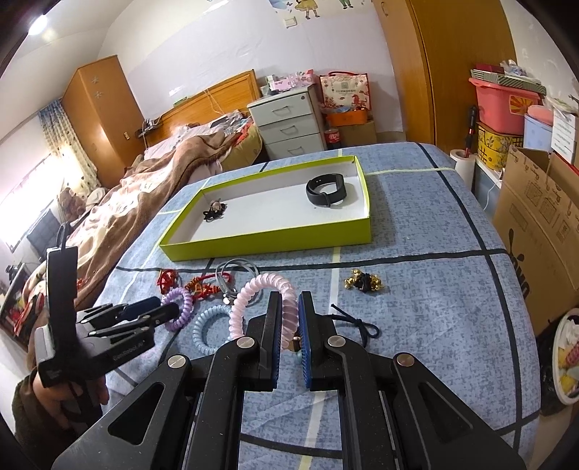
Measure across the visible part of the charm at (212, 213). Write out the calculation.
Actual span ~ 3.8 cm
Edges: (206, 221), (221, 203)
Span in the image = sqrt((221 - 206)**2 + (221 - 203)**2) = 23 px
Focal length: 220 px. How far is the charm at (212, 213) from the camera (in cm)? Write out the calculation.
Distance = focal length * actual span / span in the image = 220 * 3.8 / 23 = 36.3 cm
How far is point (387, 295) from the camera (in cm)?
16.5
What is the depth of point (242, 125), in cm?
137.6
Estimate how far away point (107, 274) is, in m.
0.487
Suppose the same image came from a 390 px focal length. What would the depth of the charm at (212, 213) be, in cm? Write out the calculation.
Distance = focal length * actual span / span in the image = 390 * 3.8 / 23 = 64.4 cm
